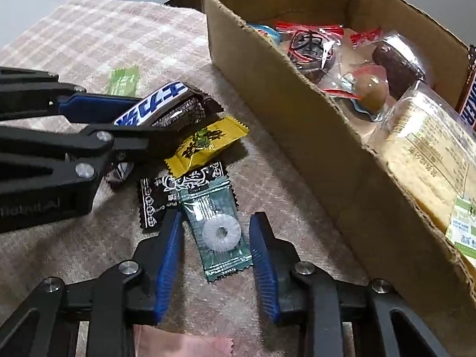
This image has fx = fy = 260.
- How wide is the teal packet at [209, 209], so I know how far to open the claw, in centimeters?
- 2 cm.
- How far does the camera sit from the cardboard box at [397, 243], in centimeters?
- 7 cm.
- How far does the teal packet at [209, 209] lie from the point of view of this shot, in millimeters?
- 125 mm.
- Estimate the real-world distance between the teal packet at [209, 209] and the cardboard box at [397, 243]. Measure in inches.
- 3 in.
